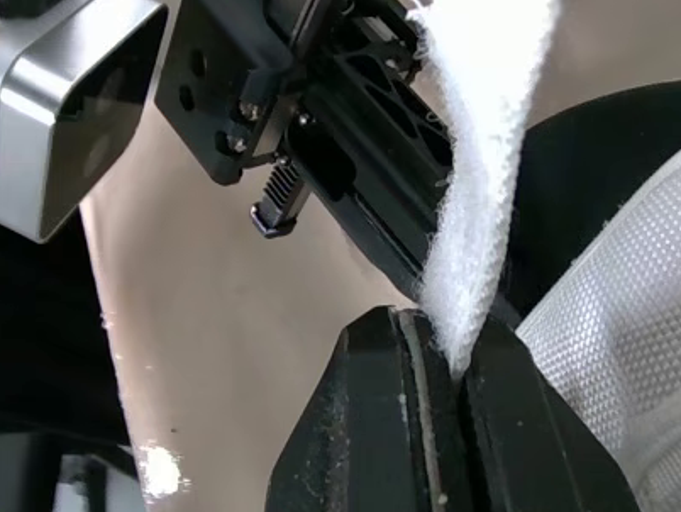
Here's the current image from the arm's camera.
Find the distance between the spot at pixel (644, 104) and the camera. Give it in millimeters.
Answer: 139 millimeters
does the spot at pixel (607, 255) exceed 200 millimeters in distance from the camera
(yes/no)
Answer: no
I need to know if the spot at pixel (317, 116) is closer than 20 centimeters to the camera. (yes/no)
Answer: yes
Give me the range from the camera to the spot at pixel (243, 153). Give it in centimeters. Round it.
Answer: 15 centimeters
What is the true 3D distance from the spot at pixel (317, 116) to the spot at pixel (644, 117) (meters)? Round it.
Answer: 0.07 meters
